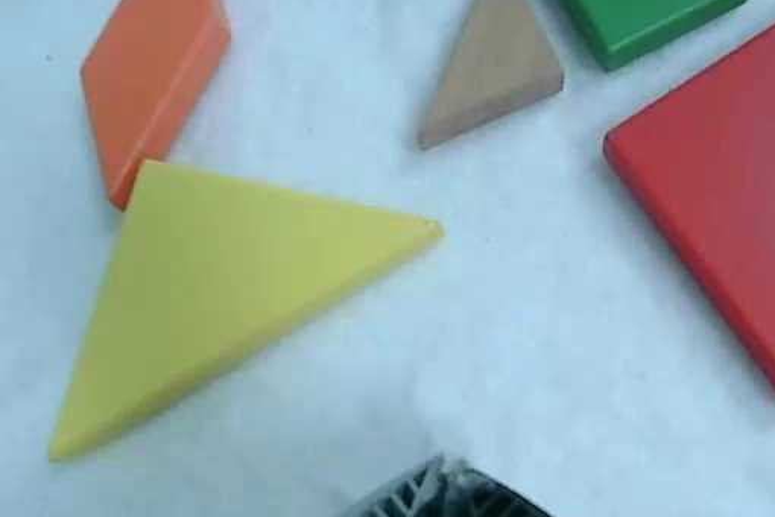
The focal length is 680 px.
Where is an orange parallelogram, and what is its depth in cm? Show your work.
Pixel: (154, 78)
Edges: (88, 53), (191, 113)
Span in the image = √((191 - 88)² + (113 - 53)²) = 119 px
Real span ≈ 2.5 cm
Distance = focal length × real span / span in the image = 680 × 2.5 / 119 = 14.3 cm
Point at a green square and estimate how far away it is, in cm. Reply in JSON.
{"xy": [646, 17], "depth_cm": 13.3}
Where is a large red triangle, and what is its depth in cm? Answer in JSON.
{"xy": [760, 193], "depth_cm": 13.0}
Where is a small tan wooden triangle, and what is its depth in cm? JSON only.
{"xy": [494, 72], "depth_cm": 13.7}
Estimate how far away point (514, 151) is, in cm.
14.2
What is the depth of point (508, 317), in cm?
13.7
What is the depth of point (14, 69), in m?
0.162
